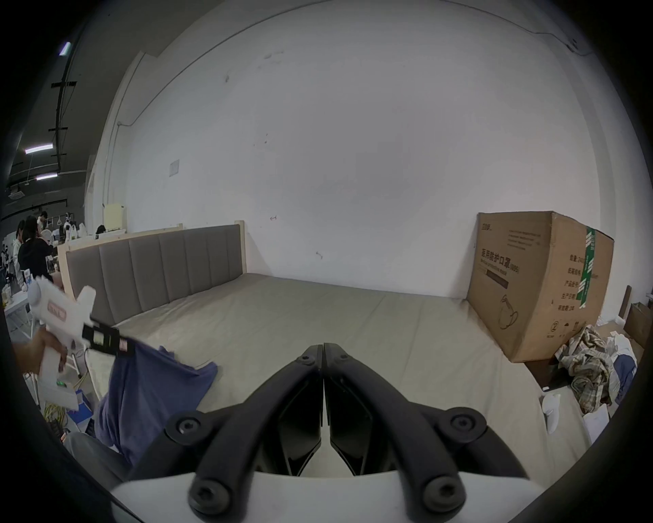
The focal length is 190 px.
### Is it the case that pixel (x=208, y=381) lies farther from the camera than pixel (x=277, y=289)? Write 1 for yes and 0 for no.
0

### what is distance between pixel (x=426, y=236) and pixel (x=228, y=282)
About 1235 millimetres apart.

### How far off is pixel (x=378, y=95) from whoever took this picture?
I'd estimate 855 millimetres.

### Depth estimate for pixel (x=348, y=172), please.
Around 1028 millimetres.

### How far into the scene is pixel (x=228, y=282), counting from the camera?
I'd say 1160 millimetres.

